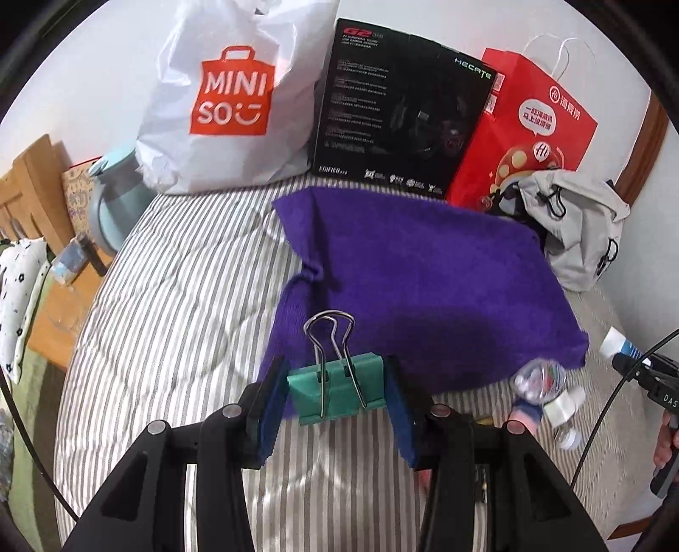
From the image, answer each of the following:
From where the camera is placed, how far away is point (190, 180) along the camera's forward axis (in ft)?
0.873

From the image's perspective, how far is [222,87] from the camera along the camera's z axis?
18.0 centimetres

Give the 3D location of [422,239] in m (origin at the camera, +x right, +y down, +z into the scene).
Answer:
(0.105, -0.067, 0.296)

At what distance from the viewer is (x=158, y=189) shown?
0.270 metres

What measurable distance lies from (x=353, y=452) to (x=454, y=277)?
20.8 cm

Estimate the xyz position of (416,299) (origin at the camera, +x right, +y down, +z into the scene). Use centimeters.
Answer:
(7.7, 0.5, 24.1)

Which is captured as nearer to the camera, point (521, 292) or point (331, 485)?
point (331, 485)

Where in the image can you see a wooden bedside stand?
(62, 320)

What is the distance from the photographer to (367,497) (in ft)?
0.460

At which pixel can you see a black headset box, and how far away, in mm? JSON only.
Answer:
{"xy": [403, 111], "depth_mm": 262}

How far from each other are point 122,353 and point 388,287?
257 mm

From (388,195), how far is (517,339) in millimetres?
220

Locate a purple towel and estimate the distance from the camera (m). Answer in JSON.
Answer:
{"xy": [416, 272], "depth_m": 0.262}

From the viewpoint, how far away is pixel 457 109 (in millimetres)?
249

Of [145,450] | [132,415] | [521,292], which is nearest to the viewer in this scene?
[145,450]

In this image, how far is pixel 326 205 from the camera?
270mm

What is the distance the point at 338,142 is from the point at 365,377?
31.0cm

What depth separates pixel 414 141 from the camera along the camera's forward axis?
0.297 m

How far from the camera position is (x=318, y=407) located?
10.7 centimetres

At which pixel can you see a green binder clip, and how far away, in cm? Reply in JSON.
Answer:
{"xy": [337, 389], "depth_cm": 10.6}

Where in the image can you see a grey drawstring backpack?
[573, 229]

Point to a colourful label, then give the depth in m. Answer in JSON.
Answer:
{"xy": [539, 380], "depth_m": 0.165}

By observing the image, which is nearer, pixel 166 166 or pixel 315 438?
pixel 315 438
